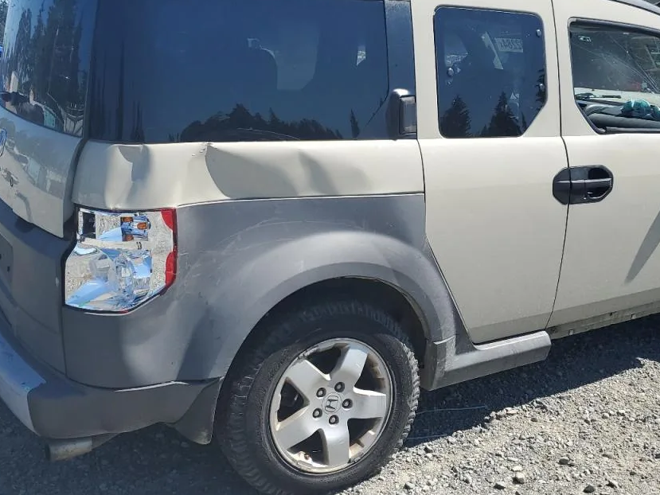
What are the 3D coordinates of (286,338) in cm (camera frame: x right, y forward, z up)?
(-16, 276, -33)

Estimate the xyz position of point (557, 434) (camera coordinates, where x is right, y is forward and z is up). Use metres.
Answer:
(1.08, 3.54, -0.89)

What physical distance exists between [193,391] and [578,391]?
7.37 feet

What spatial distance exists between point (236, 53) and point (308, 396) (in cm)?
128

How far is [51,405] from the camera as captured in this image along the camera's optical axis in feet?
8.33

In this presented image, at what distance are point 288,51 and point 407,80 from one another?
0.50 metres

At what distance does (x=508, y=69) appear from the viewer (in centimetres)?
322

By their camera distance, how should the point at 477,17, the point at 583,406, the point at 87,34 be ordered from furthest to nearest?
1. the point at 583,406
2. the point at 477,17
3. the point at 87,34

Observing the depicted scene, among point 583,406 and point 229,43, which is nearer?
point 229,43

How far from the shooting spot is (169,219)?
97.8 inches

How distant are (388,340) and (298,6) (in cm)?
131

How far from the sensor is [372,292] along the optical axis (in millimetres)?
3004

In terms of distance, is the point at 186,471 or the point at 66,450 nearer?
the point at 66,450

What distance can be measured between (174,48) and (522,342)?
1.99 metres

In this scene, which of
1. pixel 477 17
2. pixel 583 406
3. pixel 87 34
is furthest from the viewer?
pixel 583 406

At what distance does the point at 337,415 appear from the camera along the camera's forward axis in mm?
2971

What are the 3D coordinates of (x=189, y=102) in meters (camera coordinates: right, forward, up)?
(-0.47, 2.55, 0.49)

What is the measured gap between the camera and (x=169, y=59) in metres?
2.52

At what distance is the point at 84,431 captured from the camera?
8.52 ft

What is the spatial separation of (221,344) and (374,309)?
641mm

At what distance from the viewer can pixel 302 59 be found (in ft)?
9.02

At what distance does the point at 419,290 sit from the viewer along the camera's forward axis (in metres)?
2.98
